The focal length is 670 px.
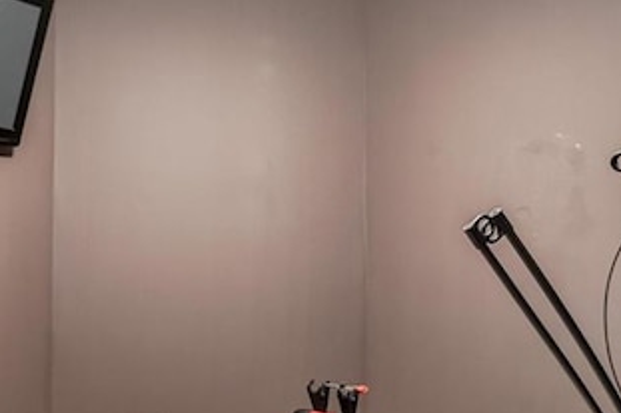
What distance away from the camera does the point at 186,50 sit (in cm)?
321

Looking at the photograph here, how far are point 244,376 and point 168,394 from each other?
0.37 metres

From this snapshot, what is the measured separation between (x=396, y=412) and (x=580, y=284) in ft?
3.30

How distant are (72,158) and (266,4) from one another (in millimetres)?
1188

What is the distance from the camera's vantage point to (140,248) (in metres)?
3.07

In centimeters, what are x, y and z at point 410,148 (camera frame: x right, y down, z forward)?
(46, -26, 327)

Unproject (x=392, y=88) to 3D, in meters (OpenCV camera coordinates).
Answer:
(0.38, -0.56, 3.35)

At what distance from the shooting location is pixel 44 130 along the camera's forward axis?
2.99m

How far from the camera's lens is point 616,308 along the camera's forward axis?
2.77 m

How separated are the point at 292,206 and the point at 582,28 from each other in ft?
4.66

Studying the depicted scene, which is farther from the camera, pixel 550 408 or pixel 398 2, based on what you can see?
pixel 398 2

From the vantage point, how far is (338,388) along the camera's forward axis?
2.35 meters

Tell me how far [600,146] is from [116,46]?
2133 millimetres

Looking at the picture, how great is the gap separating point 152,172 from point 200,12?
798mm

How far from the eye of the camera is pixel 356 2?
345 cm

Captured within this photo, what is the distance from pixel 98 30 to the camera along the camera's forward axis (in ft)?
10.3

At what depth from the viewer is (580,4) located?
296 centimetres

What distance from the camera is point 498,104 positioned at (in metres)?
3.09

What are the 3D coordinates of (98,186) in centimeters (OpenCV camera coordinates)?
(-99, -9, 306)
